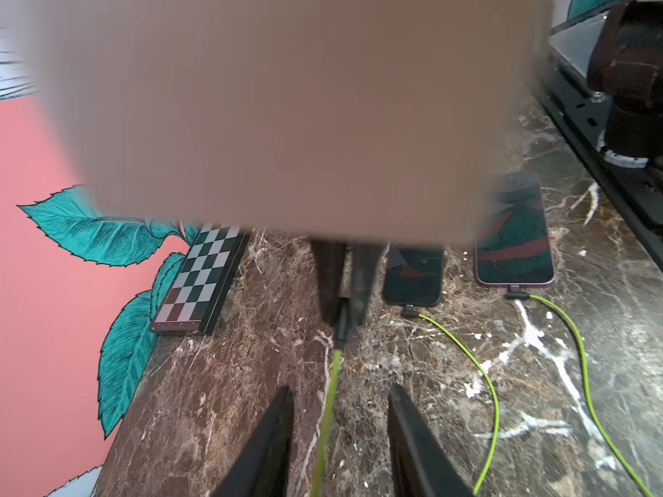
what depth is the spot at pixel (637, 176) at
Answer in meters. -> About 0.276 m
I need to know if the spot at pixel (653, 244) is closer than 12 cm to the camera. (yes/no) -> No
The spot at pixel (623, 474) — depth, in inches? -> About 7.6 in
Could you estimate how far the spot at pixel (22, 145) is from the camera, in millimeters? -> About 467 mm
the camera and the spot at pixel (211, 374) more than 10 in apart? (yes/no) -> Yes
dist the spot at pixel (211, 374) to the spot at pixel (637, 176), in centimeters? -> About 57.6 cm
